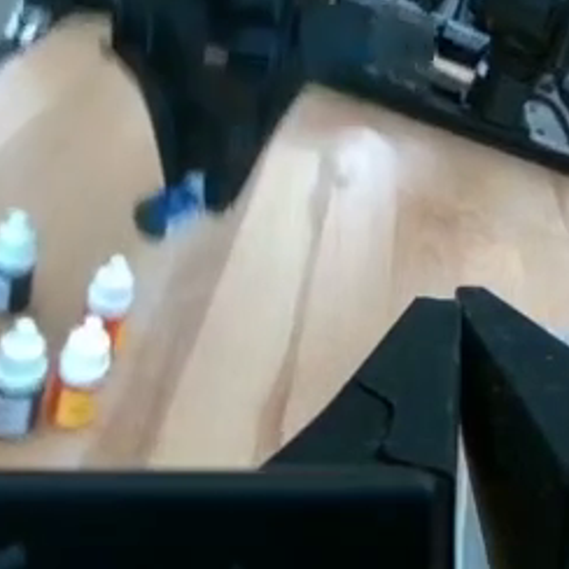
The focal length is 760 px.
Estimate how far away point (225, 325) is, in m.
0.364
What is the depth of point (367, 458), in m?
0.060
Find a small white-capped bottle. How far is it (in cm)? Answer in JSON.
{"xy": [17, 364], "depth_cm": 25.9}
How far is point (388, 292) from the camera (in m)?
0.435
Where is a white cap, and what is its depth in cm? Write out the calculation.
Location: (89, 348)
Opposite edges: (86, 320), (86, 383)
Span in the image = 383 - 320 = 63 px
Physical span ≈ 2.3 cm
Depth = focal length · physical span / span in the image = 760 · 2.3 / 63 = 27.7 cm
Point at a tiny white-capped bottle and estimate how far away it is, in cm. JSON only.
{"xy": [12, 250], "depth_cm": 30.6}
